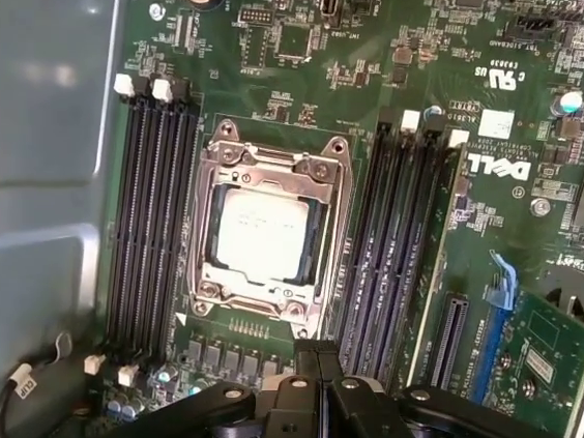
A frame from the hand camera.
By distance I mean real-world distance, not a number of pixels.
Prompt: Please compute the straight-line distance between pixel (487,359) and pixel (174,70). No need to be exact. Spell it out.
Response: twenty centimetres

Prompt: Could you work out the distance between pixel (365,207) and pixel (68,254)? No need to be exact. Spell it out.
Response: fifteen centimetres

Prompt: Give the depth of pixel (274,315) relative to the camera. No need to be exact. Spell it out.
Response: twenty centimetres

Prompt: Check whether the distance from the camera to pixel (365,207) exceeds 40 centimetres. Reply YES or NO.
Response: NO

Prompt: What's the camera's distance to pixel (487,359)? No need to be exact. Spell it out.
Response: eighteen centimetres

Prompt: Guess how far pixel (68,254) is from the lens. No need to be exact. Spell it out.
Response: twenty-one centimetres

